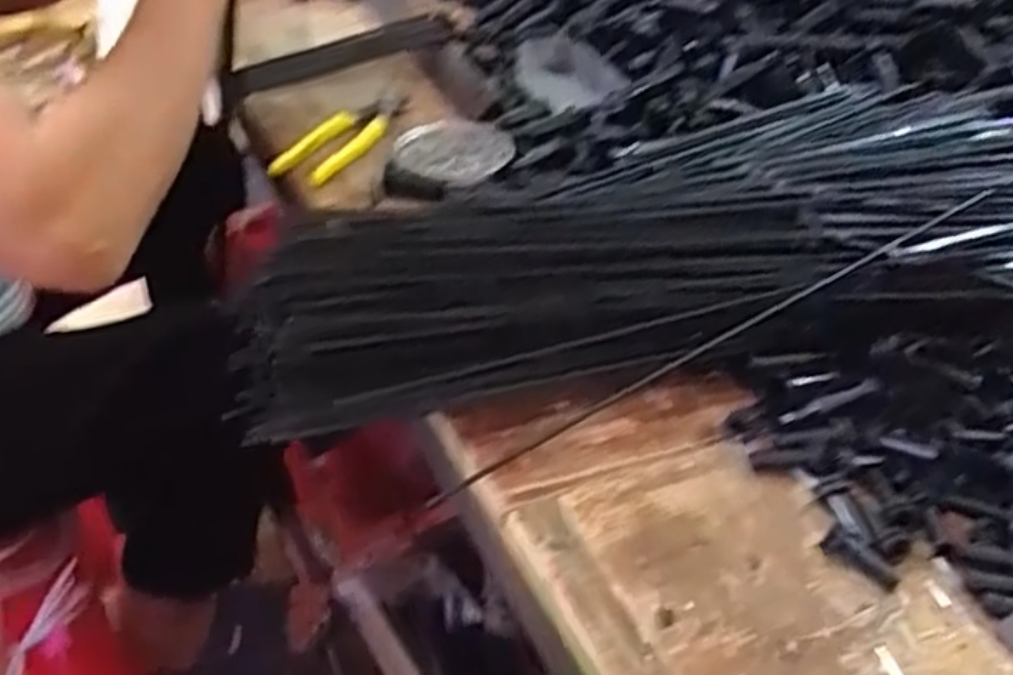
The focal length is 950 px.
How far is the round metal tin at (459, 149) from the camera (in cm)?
76.7
